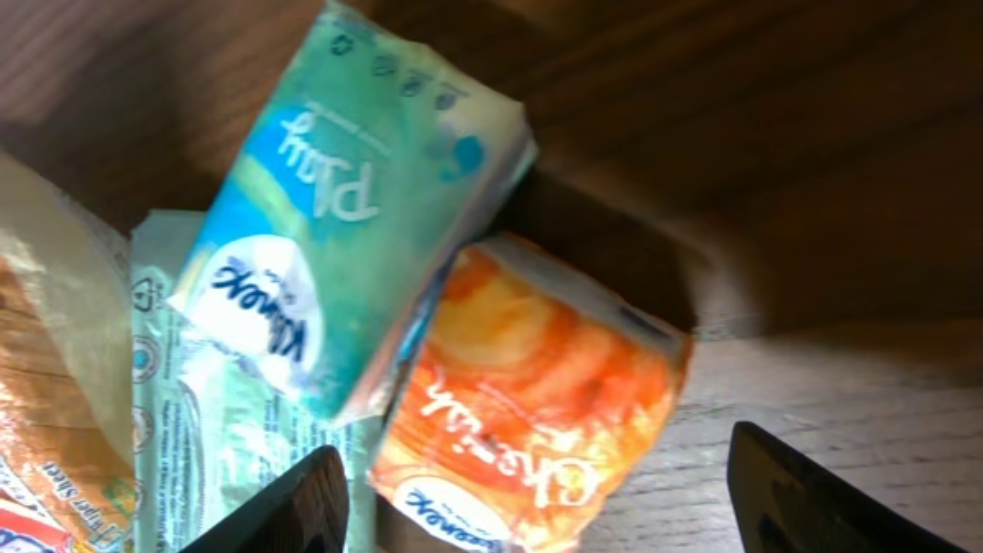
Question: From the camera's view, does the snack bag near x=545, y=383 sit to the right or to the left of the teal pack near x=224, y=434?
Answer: right

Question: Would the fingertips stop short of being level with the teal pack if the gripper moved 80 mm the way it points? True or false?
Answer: False

